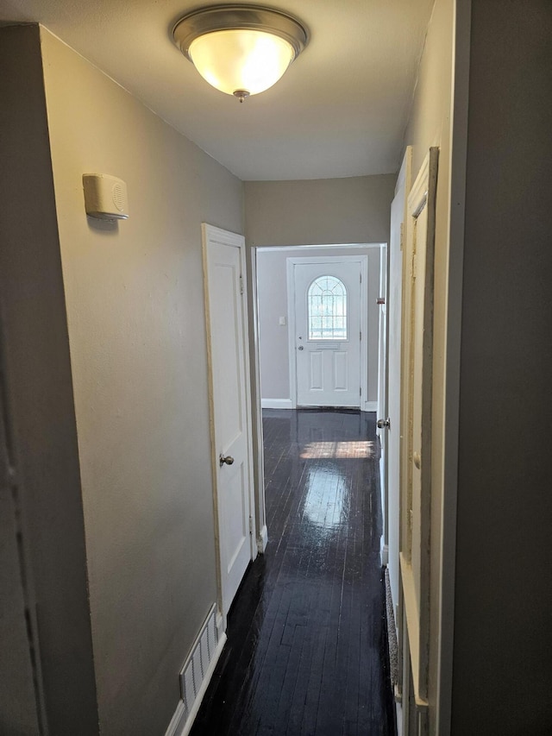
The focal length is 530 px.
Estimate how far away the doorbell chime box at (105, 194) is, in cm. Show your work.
Edges: (83, 196), (127, 196)
True size ≈ 12.4 cm
Size in the image = 127 − 83 = 44 px
Distance = focal length × true size ÷ size in the image = 530 × 12.4 ÷ 44 = 149.4 cm
